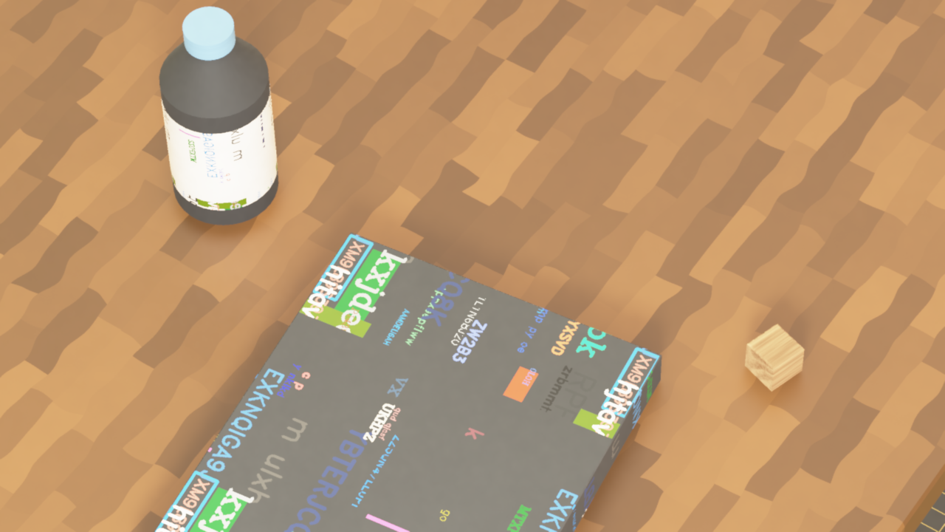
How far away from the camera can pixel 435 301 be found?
6.641ft

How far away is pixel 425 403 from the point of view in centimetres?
198.0

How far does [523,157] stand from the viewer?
2123mm

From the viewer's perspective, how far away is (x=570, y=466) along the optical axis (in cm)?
195.2

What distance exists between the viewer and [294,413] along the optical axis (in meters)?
1.98

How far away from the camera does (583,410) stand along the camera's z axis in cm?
197.6

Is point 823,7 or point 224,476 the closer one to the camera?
point 224,476

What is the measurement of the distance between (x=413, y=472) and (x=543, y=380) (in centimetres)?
9.8

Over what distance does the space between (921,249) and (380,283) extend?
330 millimetres

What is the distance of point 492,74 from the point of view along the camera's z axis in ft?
7.10

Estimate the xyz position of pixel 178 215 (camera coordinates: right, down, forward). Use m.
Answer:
(-0.180, -0.031, 2.099)

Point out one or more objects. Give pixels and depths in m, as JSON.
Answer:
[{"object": "block", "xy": [774, 357], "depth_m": 2.000}]

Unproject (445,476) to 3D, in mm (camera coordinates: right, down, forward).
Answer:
(-15, 120, 1949)

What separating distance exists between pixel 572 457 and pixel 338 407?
0.457ft

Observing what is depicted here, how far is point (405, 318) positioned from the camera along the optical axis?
6.617 ft

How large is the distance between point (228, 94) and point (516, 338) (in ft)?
0.73

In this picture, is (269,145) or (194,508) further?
(269,145)
